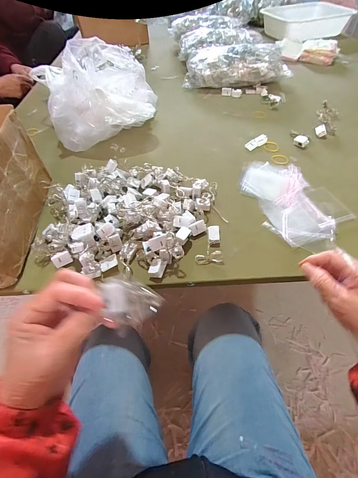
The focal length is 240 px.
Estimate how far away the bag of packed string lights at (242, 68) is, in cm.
73.7
